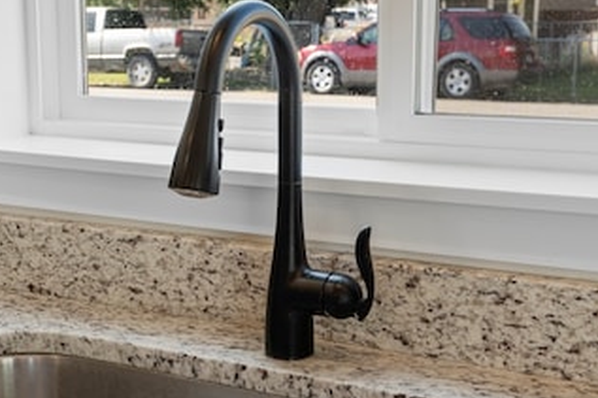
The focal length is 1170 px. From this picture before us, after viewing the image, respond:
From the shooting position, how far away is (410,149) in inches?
53.6

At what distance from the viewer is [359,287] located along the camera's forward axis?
3.77 feet

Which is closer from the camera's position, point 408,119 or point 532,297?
point 532,297

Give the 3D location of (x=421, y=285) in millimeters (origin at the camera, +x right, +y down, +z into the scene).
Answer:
(124, 89, 1202)

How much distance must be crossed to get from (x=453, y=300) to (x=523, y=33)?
328 mm

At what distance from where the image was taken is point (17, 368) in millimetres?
1272

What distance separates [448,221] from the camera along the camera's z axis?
47.0 inches

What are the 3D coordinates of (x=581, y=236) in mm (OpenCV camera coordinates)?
(266, 36, 1130)

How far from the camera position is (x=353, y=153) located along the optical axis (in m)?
1.39

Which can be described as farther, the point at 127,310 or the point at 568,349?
the point at 127,310

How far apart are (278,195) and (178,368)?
211mm

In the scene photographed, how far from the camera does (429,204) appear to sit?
3.94ft

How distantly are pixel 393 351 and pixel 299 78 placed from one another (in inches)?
11.9

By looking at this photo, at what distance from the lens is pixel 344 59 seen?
1.42 m

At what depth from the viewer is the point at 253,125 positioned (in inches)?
58.1

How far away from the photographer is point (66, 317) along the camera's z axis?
134 cm

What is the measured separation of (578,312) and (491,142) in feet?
0.86

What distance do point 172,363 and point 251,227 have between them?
7.5 inches

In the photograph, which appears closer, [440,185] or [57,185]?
[440,185]

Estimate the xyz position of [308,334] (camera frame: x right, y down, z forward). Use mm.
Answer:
(10, 138, 1188)

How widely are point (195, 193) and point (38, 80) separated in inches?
24.3
